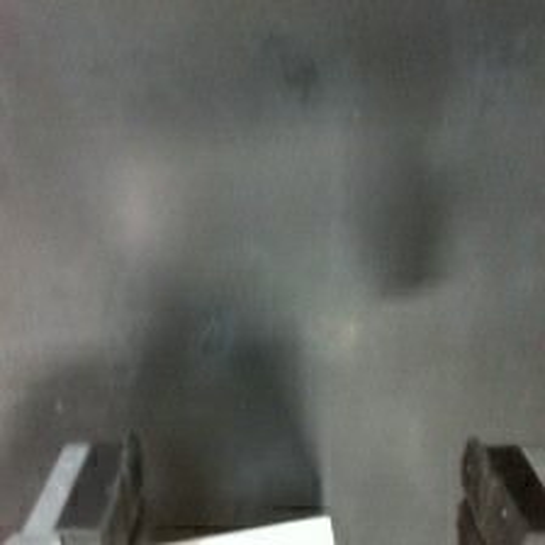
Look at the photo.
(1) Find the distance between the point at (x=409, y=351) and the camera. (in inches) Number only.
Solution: 4.1
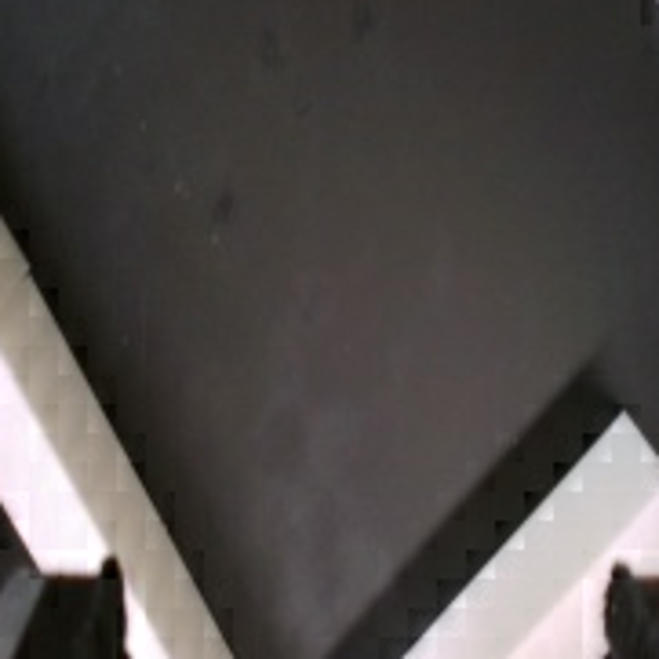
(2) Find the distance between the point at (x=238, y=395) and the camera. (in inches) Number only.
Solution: 8.2
